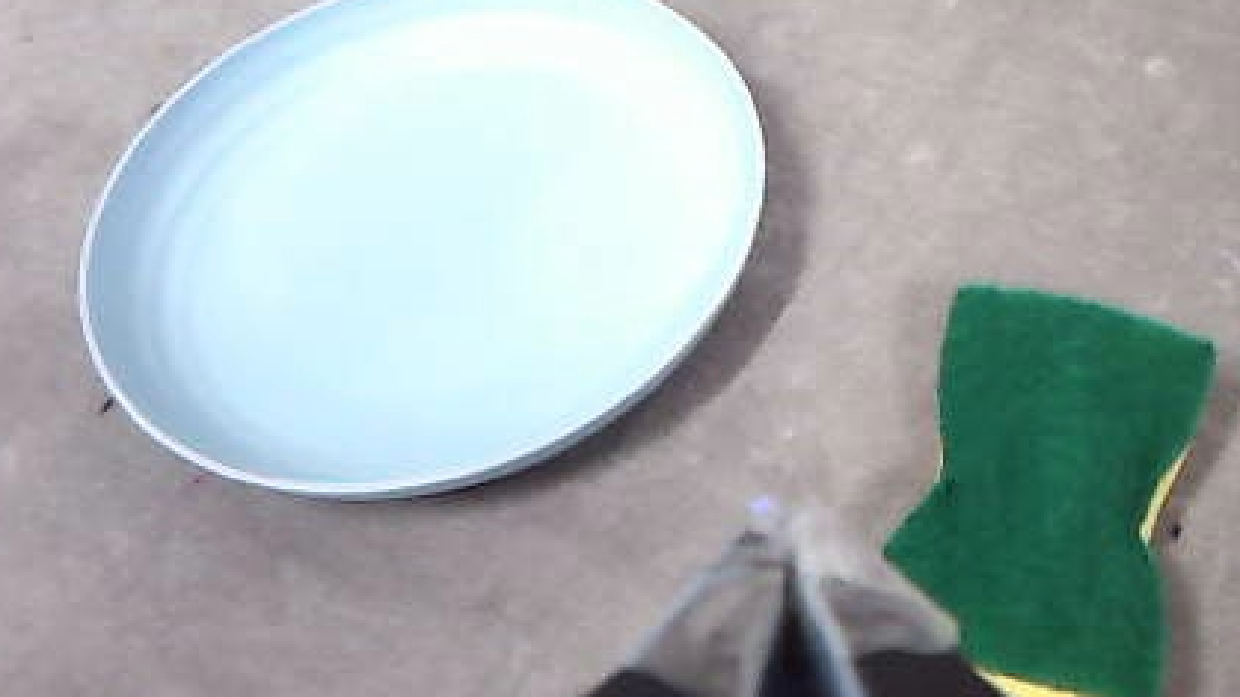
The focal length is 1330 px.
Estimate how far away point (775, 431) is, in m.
0.364
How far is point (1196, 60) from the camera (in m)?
0.433
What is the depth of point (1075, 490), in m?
0.308
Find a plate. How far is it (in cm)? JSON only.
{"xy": [425, 223], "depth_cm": 41.4}
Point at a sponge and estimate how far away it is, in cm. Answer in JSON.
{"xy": [1066, 493], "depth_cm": 30.7}
